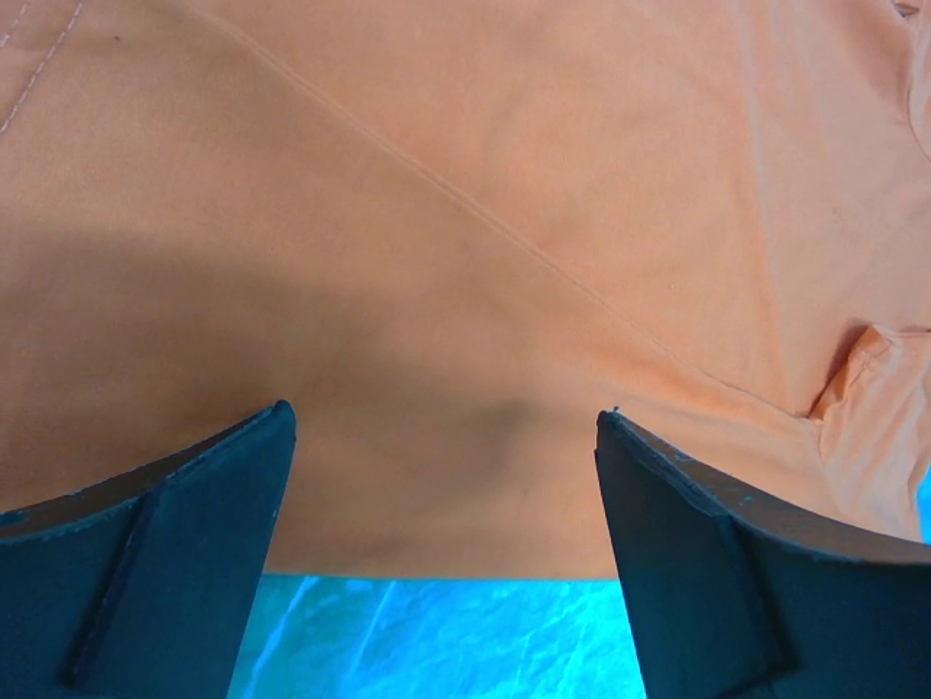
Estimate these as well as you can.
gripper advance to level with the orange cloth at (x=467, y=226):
6cm
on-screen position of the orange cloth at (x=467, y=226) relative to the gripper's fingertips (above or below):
above
